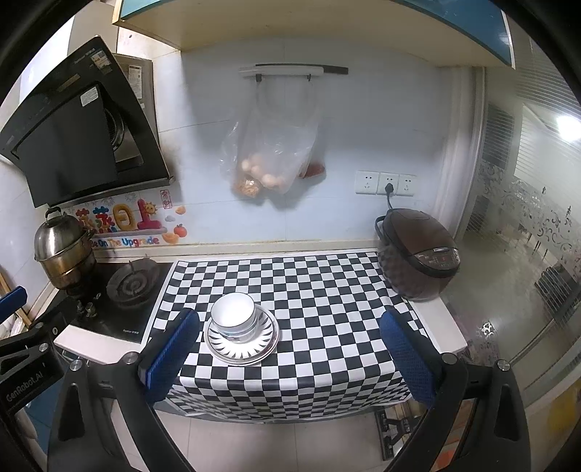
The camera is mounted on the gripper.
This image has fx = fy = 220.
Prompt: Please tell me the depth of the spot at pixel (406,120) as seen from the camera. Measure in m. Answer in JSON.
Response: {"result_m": 0.640}

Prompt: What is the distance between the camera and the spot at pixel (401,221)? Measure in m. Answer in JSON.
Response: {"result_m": 0.692}

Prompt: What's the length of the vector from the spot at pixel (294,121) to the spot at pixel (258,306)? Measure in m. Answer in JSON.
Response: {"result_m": 0.568}

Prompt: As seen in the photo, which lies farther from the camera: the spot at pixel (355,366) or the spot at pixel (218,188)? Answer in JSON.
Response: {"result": "spot at pixel (218,188)"}

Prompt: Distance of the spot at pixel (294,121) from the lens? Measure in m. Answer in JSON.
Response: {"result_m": 0.605}

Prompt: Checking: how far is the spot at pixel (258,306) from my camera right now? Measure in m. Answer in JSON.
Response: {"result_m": 0.632}

